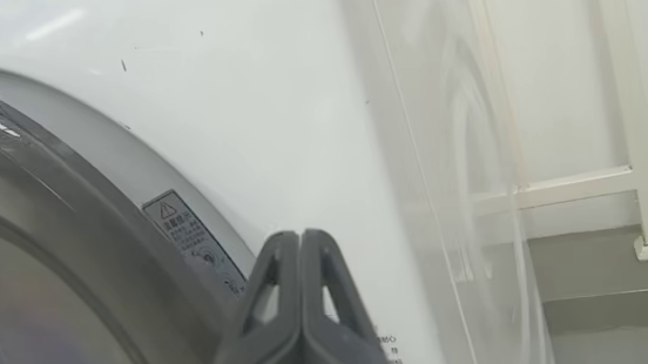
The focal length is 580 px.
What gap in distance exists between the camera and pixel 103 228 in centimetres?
23.6

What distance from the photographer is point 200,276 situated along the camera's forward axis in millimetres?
239

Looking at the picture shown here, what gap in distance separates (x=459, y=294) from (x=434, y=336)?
0.05 meters

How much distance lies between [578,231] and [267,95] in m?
1.00

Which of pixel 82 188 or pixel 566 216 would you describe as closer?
pixel 82 188

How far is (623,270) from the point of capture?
97.0 centimetres

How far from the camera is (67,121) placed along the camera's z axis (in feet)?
0.80

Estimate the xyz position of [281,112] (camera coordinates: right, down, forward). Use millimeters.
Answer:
(-18, -29, 233)

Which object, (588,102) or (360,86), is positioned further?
(588,102)

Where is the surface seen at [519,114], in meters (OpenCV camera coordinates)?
(0.333, -0.117, 1.009)

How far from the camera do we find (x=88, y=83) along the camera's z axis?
0.851ft

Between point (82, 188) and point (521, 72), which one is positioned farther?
point (521, 72)

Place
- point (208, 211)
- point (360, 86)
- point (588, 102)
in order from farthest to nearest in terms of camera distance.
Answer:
point (588, 102), point (208, 211), point (360, 86)

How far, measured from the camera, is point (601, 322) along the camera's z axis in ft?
3.08

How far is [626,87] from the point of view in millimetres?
913

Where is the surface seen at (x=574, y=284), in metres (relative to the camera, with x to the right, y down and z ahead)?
(0.402, 0.165, 0.968)

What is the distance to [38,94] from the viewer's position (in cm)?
25.6

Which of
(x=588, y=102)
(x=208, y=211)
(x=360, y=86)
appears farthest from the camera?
(x=588, y=102)

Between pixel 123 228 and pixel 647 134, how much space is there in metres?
0.91

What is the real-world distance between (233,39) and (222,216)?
81 millimetres

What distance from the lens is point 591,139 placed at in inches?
38.93

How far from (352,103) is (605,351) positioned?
0.84 metres

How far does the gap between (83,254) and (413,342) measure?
14.8cm
